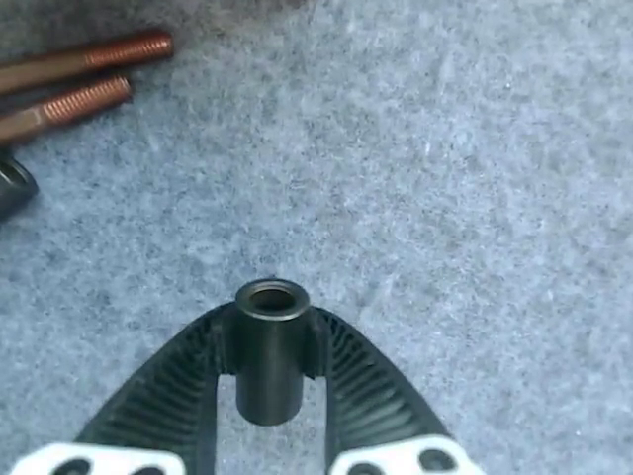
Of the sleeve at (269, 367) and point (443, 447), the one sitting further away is the sleeve at (269, 367).
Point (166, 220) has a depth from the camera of 153 millimetres.
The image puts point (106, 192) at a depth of 154 millimetres.
